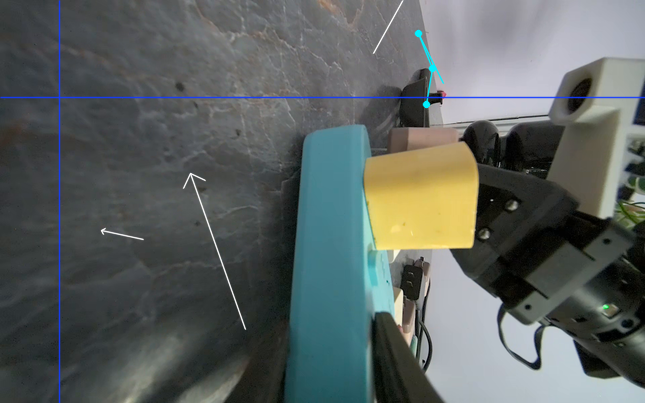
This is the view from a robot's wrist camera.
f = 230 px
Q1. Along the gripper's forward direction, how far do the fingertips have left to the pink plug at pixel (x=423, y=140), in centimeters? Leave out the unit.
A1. 6.5

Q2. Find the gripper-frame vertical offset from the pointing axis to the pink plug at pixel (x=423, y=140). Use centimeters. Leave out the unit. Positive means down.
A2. -5.8

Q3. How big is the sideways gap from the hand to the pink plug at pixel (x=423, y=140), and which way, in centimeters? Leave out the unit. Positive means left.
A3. -5.4

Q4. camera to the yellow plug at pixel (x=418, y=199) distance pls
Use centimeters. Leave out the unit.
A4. 8.3

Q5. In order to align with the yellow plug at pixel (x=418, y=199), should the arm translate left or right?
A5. right

